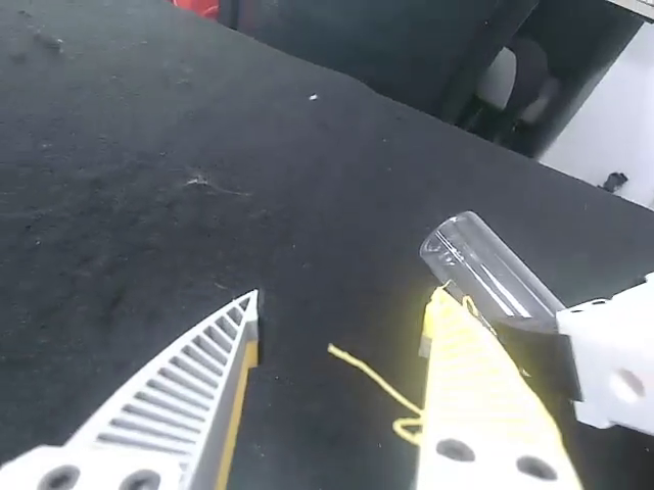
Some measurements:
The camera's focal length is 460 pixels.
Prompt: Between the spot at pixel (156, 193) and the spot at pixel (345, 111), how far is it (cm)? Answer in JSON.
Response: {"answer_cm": 18.2}

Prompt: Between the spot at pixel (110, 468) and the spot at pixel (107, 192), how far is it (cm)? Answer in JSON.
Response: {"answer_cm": 22.0}

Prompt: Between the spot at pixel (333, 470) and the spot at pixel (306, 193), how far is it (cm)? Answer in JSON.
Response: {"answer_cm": 16.8}

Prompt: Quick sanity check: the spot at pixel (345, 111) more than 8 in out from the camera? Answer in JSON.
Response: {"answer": true}

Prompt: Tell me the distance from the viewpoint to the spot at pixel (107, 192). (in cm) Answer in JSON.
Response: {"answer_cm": 26.2}

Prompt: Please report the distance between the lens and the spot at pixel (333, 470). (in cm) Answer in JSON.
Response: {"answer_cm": 19.5}

